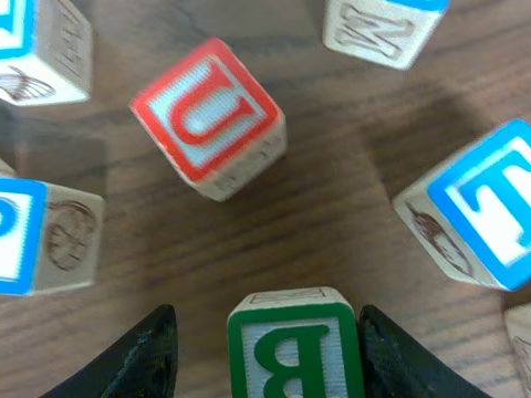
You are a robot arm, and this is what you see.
<question>Does the gripper lie to the left of the pale wooden cube at pixel <12, 44>? Reply YES or NO.</question>
<answer>NO</answer>
<question>Which side should the gripper move toward to increase its distance from the block at pixel <209, 115>?</question>
<answer>right</answer>
<question>In the image, is the pale wooden cube at pixel <12, 44> up or down from the block at pixel <209, 115>?</question>
<answer>up</answer>
